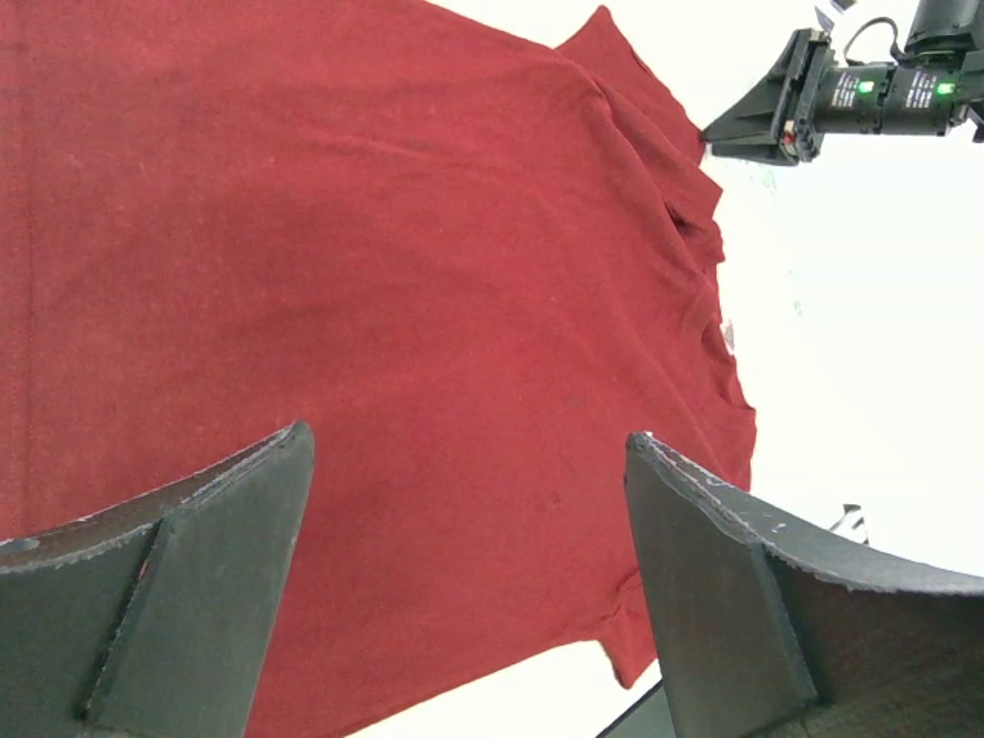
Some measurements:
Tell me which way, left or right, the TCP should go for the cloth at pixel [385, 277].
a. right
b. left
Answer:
b. left
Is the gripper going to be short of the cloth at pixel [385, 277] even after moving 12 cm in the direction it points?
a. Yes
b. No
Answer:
a. Yes
